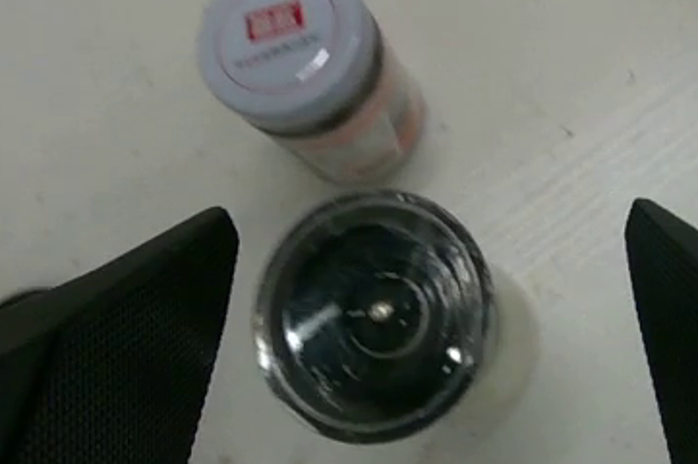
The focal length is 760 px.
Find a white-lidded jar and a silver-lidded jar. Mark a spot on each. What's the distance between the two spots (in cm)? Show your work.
White-lidded jar: at (292, 53), depth ≈ 26.3 cm
Silver-lidded jar: at (376, 294), depth ≈ 19.4 cm
Difference across the image ≈ 7.7 cm
Depth difference = 26.3 − 19.4 = 6.9 cm
Distance = √(difference across the image² + depth difference²) = √(7.7² + 6.9²) = 10.3 cm
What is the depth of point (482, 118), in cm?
34.4
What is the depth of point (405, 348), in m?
0.19
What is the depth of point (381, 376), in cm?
18.7
